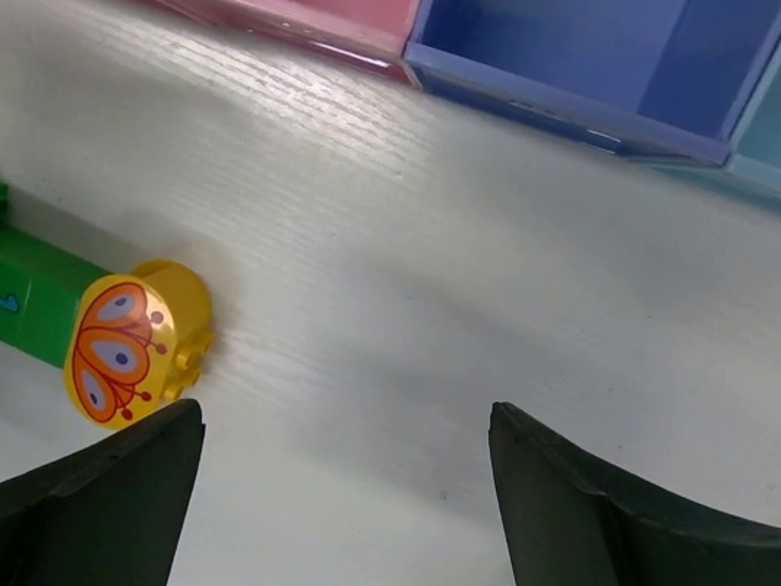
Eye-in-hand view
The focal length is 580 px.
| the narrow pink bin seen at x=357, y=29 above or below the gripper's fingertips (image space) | above |
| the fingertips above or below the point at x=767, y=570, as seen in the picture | above |
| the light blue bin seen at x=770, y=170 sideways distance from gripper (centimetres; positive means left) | -9.2 |
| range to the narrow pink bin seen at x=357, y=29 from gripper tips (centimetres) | 9.1 |
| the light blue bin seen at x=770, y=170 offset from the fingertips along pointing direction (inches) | 1.0 |
